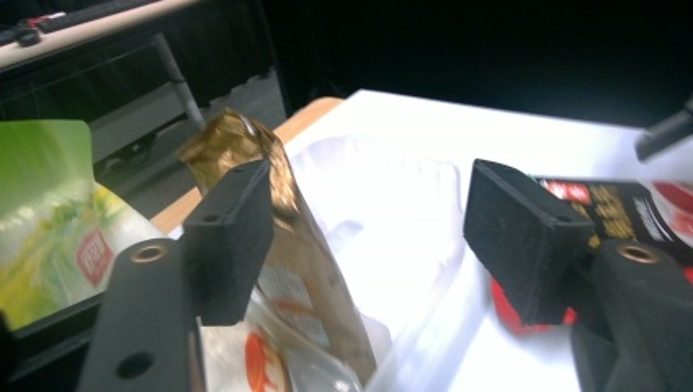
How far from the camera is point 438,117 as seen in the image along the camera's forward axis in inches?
18.83

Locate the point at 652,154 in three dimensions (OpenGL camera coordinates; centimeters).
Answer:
(24.8, 3.4, -28.4)

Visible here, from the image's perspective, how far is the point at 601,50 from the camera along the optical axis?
823mm

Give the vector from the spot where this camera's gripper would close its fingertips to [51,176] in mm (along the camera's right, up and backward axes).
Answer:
(-135, 5, -48)

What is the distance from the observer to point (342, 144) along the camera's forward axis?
0.300 m

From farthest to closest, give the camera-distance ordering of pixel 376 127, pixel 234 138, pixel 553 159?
pixel 376 127, pixel 553 159, pixel 234 138

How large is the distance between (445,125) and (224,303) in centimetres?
43.2

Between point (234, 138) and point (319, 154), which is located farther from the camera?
point (319, 154)

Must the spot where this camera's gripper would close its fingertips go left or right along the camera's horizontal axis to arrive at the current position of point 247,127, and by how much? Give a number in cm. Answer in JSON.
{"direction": "left", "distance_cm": 5.0}

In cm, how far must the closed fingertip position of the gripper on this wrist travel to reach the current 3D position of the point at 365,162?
19.2

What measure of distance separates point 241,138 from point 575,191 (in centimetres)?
27.3

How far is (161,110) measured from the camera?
164.8cm

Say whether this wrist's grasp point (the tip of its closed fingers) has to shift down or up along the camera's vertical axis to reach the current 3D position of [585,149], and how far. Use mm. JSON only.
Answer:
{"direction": "up", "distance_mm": 46}

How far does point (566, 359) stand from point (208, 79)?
94.36 inches

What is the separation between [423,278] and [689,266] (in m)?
0.168

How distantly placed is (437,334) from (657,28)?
0.898m

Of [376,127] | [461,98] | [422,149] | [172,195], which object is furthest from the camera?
[172,195]

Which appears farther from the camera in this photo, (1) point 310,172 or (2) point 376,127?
(2) point 376,127

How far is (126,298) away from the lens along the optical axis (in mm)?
60

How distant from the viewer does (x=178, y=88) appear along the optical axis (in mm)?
1615

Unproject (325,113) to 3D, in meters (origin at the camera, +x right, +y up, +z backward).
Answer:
(-0.033, 0.135, -0.580)

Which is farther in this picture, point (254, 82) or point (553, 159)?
point (254, 82)

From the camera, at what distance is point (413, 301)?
27.3 centimetres

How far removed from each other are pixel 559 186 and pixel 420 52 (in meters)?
0.989

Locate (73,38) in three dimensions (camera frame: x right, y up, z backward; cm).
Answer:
(-71.8, 41.5, -92.3)

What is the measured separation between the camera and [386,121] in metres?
0.492

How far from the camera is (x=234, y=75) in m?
2.361
